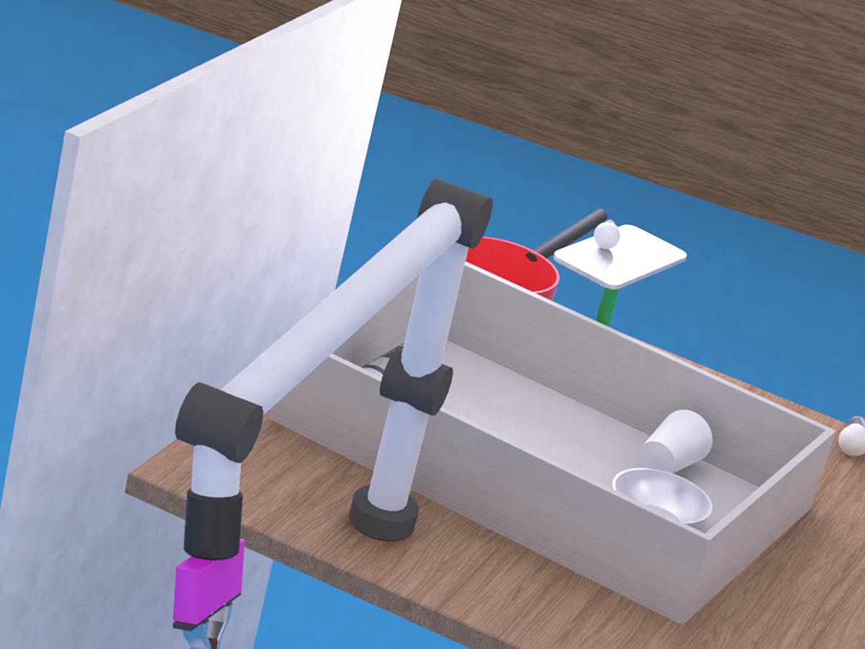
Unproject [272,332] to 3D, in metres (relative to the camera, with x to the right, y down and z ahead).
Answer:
(-0.232, 0.012, 3.774)

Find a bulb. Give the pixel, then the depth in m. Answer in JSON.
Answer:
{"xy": [607, 235], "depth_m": 3.573}

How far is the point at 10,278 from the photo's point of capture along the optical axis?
5496 millimetres

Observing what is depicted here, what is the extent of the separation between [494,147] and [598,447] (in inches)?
133.22

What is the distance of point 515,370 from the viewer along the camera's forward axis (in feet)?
11.688

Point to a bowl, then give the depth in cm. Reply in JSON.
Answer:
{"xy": [665, 494], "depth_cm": 331.4}

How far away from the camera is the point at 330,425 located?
128.14 inches

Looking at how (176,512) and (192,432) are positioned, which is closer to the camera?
(192,432)

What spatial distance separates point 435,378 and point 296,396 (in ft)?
1.026

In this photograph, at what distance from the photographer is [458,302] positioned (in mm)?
3577

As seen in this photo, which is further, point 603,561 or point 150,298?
point 150,298

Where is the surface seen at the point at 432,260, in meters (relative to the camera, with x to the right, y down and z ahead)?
(0.000, -0.070, 2.866)

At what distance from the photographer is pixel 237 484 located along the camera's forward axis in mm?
2583

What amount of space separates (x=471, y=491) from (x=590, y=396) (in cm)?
39.1

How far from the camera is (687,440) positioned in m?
3.365

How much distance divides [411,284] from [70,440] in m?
0.526

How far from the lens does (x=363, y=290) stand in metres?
2.754

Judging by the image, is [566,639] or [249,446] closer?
[249,446]

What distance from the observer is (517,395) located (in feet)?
11.494
